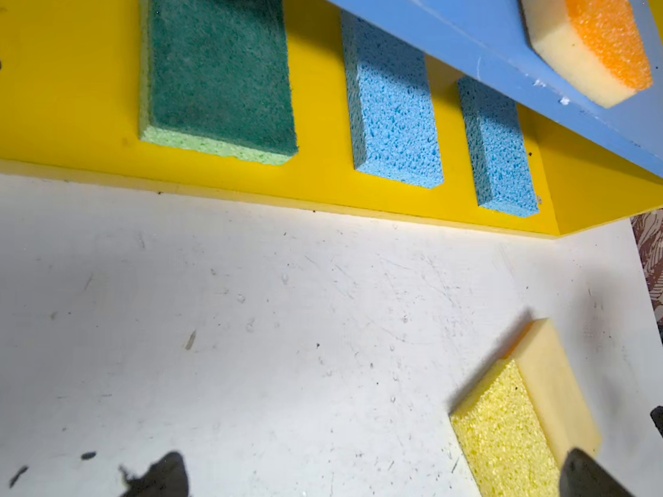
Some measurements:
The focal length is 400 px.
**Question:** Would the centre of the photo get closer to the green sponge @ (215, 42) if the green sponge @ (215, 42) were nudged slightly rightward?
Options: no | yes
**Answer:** yes

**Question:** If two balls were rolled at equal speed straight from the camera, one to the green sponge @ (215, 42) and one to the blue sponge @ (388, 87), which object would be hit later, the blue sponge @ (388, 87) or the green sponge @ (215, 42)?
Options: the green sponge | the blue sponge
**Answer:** the blue sponge

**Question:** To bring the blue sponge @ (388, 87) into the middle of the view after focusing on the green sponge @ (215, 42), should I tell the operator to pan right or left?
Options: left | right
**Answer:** right

